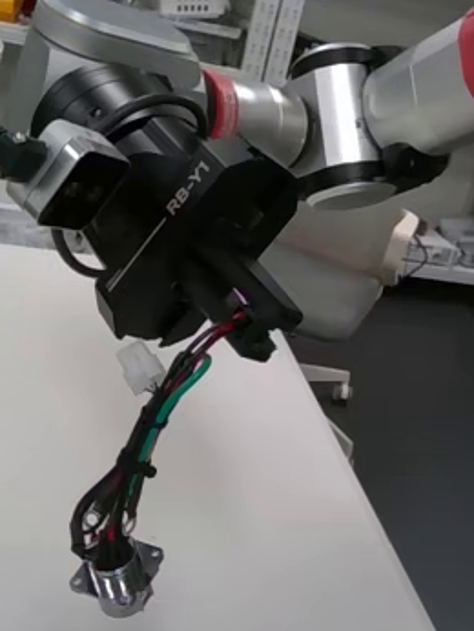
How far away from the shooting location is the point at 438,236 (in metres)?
3.78

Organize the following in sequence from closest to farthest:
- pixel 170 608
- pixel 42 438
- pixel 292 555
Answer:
pixel 170 608 → pixel 292 555 → pixel 42 438

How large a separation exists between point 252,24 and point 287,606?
2.65 m

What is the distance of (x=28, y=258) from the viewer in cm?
103.6

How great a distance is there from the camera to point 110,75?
1.315 ft

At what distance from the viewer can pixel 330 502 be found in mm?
698

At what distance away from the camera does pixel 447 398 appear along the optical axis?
9.344ft

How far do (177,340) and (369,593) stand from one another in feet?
1.08

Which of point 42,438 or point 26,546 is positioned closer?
point 26,546

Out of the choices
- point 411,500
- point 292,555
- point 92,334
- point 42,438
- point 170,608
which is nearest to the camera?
point 170,608

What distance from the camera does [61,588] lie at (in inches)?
21.24

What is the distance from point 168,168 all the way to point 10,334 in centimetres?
53.7

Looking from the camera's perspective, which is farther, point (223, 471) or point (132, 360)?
point (223, 471)

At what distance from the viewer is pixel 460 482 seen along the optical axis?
2351 mm

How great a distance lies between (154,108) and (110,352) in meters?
0.51

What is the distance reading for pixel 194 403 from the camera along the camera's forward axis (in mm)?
794

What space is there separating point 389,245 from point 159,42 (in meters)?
1.59

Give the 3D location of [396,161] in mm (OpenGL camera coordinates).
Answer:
(122, 118, -543)

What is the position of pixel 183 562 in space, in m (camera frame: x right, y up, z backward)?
(-0.044, -0.201, -0.588)

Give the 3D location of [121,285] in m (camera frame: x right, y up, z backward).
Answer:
(-0.060, 0.016, -0.370)

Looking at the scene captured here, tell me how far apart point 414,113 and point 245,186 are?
0.23 meters

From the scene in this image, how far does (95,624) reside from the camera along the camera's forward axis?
0.52m

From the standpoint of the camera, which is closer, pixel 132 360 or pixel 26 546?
pixel 132 360
